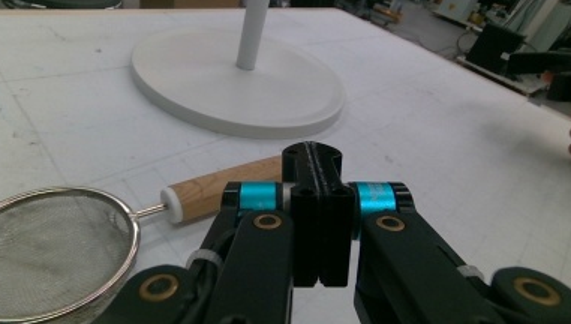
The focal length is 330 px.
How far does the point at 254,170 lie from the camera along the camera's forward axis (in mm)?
202

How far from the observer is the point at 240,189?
0.081 m

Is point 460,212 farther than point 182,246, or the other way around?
point 460,212

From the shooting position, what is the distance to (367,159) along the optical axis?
0.272 meters

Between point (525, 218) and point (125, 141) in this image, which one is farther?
point (525, 218)

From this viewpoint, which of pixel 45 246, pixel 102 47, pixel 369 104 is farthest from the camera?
pixel 369 104

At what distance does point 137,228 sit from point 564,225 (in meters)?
0.323

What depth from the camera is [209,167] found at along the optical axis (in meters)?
0.218

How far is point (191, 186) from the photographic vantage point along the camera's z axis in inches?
6.88

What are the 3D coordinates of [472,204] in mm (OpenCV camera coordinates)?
(149, 34, 261)

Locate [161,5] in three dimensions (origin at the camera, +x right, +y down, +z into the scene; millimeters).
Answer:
(-669, -842, 1708)

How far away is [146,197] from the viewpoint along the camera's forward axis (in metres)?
0.185

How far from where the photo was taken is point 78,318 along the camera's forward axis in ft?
0.427

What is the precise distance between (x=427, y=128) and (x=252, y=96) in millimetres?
192

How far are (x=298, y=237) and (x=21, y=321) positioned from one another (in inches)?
4.65

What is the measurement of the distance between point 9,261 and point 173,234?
0.069 meters

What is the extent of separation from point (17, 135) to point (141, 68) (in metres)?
0.110

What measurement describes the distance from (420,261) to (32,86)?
285 mm

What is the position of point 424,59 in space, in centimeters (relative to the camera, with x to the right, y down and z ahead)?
(23.7, -17.5, 55.5)

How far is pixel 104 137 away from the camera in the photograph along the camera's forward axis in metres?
0.213

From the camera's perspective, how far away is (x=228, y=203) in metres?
0.080

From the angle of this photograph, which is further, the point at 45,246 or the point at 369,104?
the point at 369,104

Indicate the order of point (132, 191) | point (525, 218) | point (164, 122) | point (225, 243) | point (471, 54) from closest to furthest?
point (225, 243)
point (132, 191)
point (164, 122)
point (525, 218)
point (471, 54)
